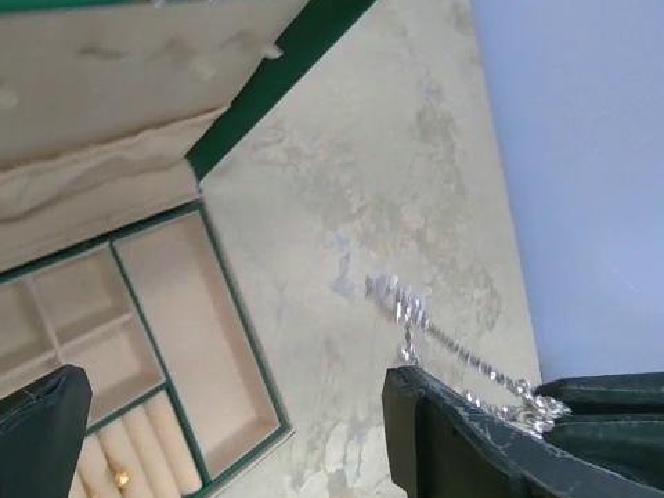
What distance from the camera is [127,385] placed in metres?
0.31

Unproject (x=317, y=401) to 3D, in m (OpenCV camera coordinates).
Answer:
(-0.013, 0.126, 0.485)

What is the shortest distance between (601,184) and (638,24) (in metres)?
0.19

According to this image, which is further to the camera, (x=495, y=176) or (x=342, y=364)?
(x=495, y=176)

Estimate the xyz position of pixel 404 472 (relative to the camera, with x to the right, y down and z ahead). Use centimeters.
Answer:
(1.6, 5.1, 13.6)

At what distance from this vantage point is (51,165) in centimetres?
24.4

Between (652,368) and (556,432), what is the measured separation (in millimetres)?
690

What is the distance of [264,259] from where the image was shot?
1.537ft

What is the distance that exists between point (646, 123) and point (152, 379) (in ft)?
2.18

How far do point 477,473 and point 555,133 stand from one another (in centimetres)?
78.9

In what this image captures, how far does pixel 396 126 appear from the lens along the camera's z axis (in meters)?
0.64

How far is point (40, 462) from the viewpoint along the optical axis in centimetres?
10.7

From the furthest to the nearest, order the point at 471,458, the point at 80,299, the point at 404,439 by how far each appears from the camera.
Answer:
the point at 80,299, the point at 404,439, the point at 471,458

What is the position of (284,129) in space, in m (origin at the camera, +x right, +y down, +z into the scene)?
(-0.042, -0.101, 0.511)

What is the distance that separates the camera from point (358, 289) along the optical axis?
548 mm

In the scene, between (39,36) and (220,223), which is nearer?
(39,36)

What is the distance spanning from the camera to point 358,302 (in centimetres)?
54.5

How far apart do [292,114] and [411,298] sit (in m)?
0.22

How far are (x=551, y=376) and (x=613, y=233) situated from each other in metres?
0.21

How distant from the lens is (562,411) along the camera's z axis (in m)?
0.16

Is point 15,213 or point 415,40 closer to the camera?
point 15,213

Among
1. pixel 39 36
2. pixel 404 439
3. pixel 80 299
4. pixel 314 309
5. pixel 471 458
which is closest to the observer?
pixel 471 458

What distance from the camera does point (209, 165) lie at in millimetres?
349
